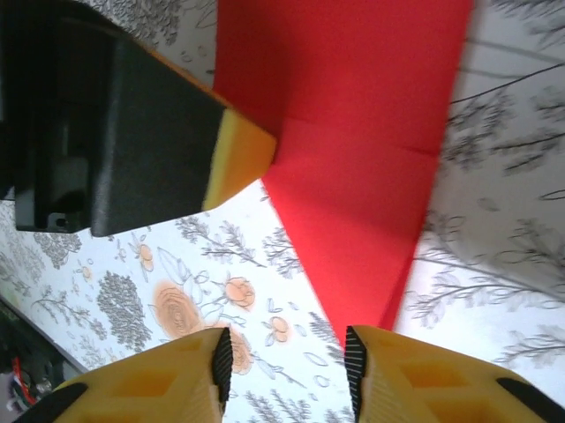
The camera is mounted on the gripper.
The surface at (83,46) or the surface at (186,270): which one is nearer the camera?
the surface at (83,46)
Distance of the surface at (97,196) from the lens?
9.9 cm
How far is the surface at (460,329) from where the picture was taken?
12.1 cm
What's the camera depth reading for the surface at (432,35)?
10.5 cm
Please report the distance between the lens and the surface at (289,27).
12.9 cm
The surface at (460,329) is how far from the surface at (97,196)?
12.7 cm
